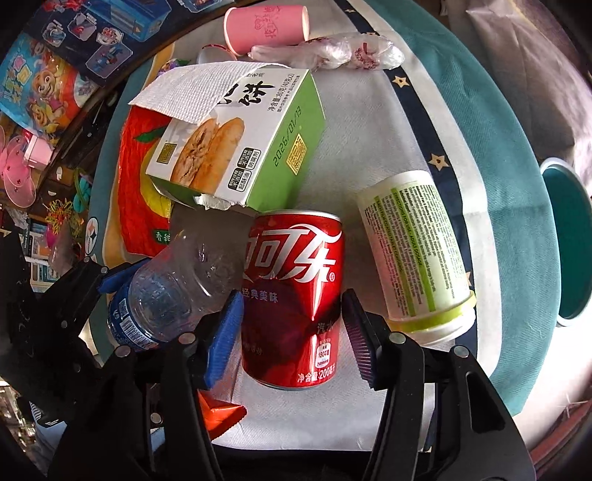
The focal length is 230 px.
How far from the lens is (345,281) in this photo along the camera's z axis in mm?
149

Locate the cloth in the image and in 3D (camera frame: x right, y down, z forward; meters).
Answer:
(370, 140), at (0.060, -0.076, 0.158)

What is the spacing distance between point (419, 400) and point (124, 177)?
255 millimetres

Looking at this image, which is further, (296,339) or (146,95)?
(146,95)

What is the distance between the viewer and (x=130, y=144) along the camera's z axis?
0.161 m

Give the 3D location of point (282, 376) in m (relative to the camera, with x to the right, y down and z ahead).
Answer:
(-0.005, 0.068, 0.097)

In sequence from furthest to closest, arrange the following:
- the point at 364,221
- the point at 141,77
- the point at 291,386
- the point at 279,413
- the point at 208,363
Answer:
1. the point at 141,77
2. the point at 279,413
3. the point at 364,221
4. the point at 291,386
5. the point at 208,363

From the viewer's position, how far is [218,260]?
170 millimetres

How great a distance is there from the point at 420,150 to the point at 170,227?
0.224 m

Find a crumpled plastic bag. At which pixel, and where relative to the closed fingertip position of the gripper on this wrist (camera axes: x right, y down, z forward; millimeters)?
[332,52], offset (33, -195, 15)

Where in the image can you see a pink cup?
(266, 25)

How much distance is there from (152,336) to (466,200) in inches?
9.50

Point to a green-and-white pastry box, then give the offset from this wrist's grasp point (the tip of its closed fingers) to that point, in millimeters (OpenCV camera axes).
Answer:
[236, 140], offset (-32, -91, -14)

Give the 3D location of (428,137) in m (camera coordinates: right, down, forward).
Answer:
(0.107, -0.080, 0.145)

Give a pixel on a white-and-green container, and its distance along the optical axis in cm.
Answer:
(418, 255), 9.5 cm

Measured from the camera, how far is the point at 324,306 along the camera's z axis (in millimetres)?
105

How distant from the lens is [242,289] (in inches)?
4.76

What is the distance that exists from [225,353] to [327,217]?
80 mm

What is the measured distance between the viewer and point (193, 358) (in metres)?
0.069

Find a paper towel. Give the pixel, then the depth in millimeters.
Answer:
(192,88), 130 millimeters

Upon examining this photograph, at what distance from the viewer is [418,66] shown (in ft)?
0.504

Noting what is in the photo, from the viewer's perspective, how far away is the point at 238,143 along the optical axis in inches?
4.50

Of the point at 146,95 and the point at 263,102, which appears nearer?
the point at 263,102
